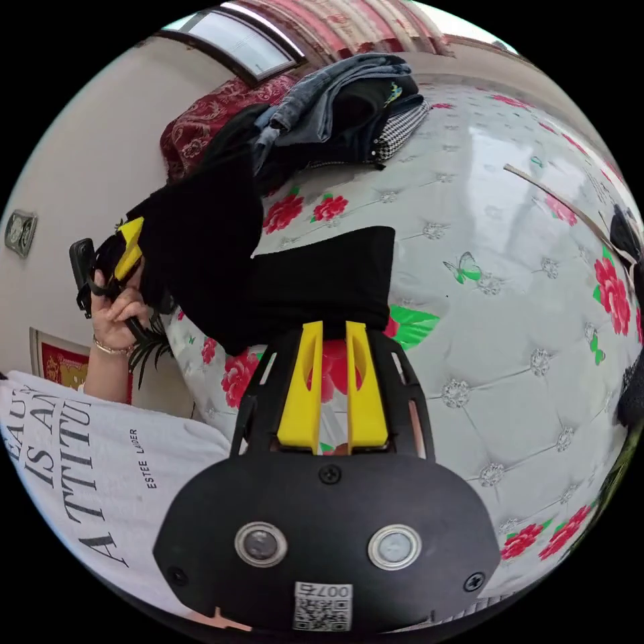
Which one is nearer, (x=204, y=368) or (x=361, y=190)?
(x=361, y=190)

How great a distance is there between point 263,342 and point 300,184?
0.51 m

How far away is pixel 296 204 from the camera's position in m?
0.47

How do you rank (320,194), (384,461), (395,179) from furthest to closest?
(320,194), (395,179), (384,461)

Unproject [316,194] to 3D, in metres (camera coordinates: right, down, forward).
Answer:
(-0.017, -0.369, 0.440)

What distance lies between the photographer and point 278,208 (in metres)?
0.51

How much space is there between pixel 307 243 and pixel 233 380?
1.182ft

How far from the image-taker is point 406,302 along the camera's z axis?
25.9 centimetres

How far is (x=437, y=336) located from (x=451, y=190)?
297 mm

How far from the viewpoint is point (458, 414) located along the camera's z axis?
7.35 inches

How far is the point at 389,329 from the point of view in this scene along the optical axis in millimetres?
263

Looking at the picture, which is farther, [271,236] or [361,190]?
[271,236]

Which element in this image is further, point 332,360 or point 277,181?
point 277,181

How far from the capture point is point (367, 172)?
1.228 ft

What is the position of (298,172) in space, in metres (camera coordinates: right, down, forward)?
(-0.090, -0.561, 0.538)

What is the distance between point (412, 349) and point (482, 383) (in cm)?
10.7

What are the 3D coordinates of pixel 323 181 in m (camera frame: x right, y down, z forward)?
(0.000, -0.426, 0.447)

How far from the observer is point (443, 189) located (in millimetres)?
265

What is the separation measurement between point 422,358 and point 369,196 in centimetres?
35.2

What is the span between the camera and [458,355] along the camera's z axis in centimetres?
20.6

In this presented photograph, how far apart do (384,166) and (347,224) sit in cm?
21.1

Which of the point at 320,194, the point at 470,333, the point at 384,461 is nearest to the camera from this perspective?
the point at 384,461

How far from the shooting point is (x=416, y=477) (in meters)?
0.04
